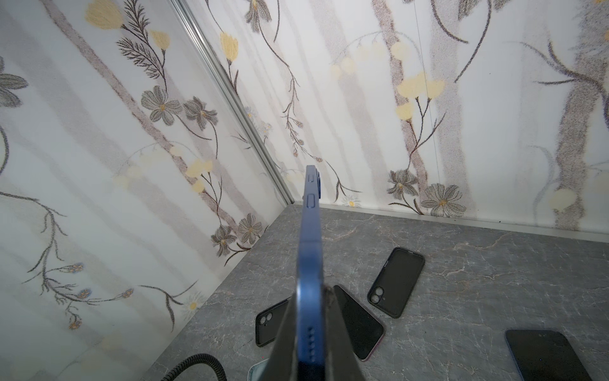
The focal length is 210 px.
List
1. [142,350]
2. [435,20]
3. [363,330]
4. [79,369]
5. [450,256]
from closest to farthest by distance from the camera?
[435,20] → [363,330] → [450,256] → [79,369] → [142,350]

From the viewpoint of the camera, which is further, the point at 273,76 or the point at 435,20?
the point at 273,76

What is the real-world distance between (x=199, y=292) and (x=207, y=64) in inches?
27.70

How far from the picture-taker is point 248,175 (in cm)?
83.9

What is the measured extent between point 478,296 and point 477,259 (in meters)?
0.077

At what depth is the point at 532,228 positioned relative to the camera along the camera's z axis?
0.450 meters

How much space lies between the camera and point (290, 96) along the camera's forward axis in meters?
0.647

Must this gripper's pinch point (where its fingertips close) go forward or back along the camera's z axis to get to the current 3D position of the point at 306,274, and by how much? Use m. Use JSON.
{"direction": "back", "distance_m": 0.020}

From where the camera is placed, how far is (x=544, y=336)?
31.3 centimetres

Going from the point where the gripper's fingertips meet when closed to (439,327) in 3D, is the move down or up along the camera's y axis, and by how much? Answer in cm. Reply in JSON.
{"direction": "down", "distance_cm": 19.0}

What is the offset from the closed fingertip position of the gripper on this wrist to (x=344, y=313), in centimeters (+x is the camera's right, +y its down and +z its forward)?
(7.1, 21.3, 36.8)

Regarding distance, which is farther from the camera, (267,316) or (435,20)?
(267,316)

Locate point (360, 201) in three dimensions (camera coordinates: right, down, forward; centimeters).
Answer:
(16.4, 5.8, 73.5)

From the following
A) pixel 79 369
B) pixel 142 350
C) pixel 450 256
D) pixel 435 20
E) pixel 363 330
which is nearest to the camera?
pixel 435 20

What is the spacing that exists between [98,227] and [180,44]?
0.525m

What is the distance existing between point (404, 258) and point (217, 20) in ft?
2.592

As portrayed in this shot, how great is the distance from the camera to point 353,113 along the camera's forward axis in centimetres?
56.7

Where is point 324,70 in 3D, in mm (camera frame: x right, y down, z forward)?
(30, -265, 544)

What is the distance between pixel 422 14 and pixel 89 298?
92.8 cm

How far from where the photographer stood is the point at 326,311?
0.262ft

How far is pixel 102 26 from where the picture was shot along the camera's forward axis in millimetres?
525

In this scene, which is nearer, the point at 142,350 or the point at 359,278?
the point at 359,278

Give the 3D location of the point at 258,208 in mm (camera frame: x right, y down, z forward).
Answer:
(-220, 99, 876)

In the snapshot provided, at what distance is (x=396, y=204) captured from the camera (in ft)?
2.153

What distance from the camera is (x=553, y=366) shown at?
0.951ft

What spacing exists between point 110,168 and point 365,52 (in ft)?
2.222

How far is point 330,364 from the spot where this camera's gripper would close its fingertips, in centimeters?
3.4
